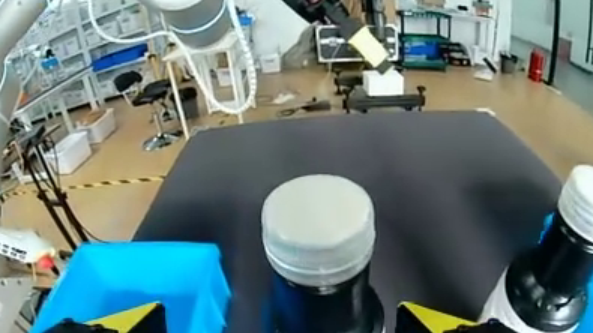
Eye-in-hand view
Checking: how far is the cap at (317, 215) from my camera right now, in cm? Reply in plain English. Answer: From the lens, the cap at (317, 215) is about 10.6 centimetres away.
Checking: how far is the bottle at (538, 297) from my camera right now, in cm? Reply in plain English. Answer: From the lens, the bottle at (538, 297) is about 12.5 centimetres away.
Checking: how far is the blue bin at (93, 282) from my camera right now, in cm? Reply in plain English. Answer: From the lens, the blue bin at (93, 282) is about 29.5 centimetres away.
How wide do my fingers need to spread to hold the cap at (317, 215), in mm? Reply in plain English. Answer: The real width of the cap at (317, 215) is roughly 37 millimetres.
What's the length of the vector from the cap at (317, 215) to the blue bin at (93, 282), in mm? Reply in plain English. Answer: Between the cap at (317, 215) and the blue bin at (93, 282), the distance is 312 millimetres.
